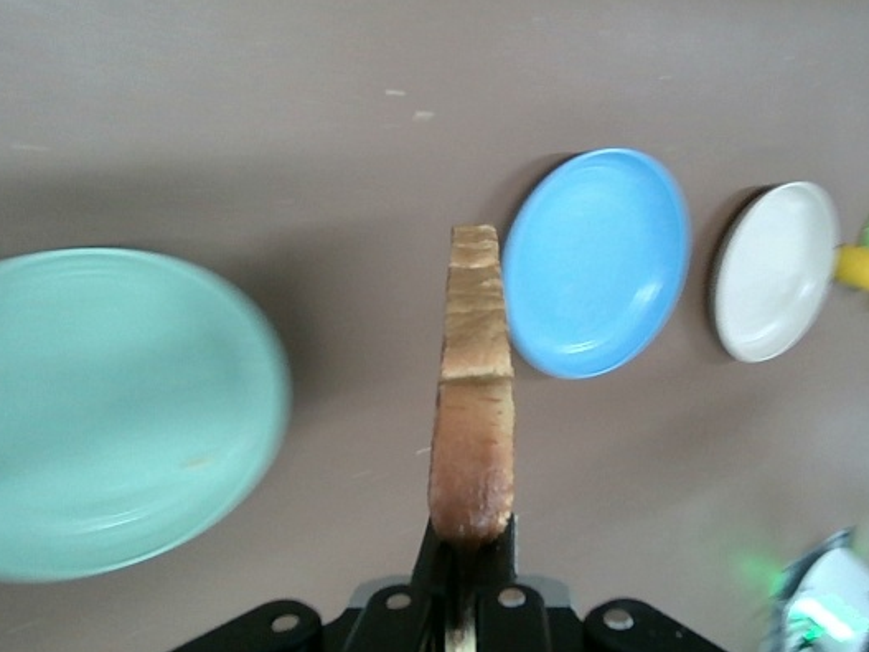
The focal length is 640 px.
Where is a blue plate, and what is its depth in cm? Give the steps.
Position in the image: (594, 266)
Opposite edges: (596, 151), (596, 373)
Apparent span = 373 − 151 = 222 px
True span ≈ 19.8 cm
Distance = focal length × true span ÷ apparent span = 640 × 19.8 ÷ 222 = 57.1 cm
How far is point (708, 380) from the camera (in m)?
0.707
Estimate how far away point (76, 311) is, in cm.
35.7
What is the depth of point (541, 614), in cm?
11.4
